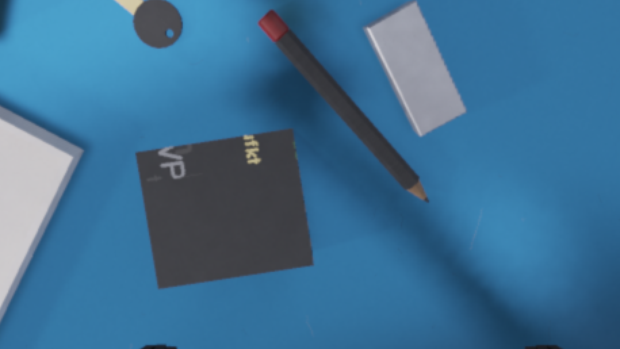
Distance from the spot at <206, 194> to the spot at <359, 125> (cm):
8.9 cm
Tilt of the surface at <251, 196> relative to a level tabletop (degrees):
16°
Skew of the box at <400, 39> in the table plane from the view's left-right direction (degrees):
61°
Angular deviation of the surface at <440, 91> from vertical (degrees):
90°
